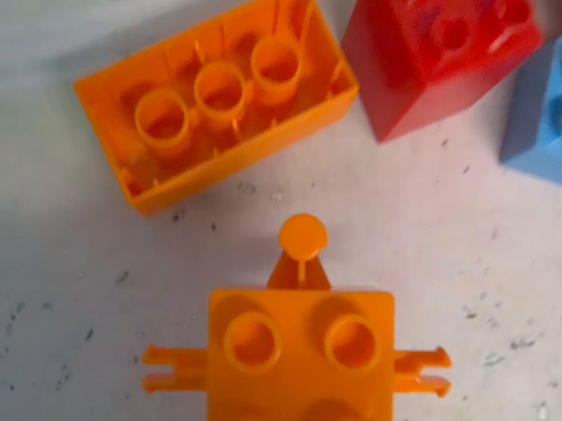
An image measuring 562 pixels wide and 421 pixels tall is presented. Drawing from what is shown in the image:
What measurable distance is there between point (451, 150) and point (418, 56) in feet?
0.148

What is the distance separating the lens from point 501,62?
0.113 meters

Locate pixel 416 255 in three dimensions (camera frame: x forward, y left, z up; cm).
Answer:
(14.0, -4.1, -1.3)

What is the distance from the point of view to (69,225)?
134 mm

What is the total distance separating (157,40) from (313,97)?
5.2 cm

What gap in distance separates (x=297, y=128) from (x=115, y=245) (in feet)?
0.194

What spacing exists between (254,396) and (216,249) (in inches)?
2.42

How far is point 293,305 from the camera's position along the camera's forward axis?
81 millimetres

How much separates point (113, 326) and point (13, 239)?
0.036 meters

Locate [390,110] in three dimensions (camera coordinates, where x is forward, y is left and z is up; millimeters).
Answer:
(129, -30, 24)

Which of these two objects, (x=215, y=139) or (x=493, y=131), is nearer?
(x=215, y=139)

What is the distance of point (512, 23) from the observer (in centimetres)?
11.2

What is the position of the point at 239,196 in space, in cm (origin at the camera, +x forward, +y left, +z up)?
(13.9, 1.2, 0.3)

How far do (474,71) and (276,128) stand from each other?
0.049 m

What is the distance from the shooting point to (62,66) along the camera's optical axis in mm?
142

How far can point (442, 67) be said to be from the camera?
0.109m

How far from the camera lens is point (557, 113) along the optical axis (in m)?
0.128

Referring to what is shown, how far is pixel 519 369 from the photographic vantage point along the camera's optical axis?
0.137 m

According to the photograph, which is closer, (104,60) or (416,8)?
(416,8)

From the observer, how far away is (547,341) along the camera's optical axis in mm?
139

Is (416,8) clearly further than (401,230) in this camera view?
No
